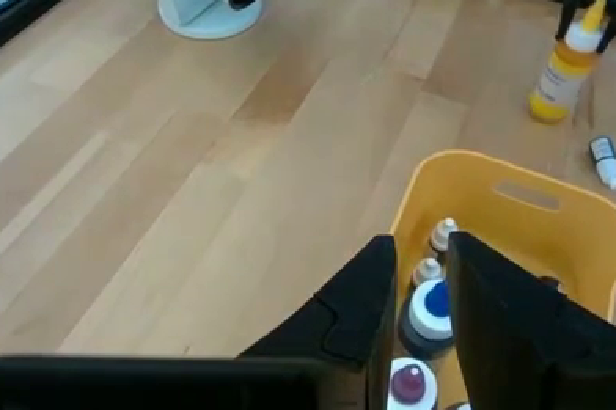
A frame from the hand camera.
> Are my fingertips within 20 centimeters of the yellow bottle @ 564,71?
No.
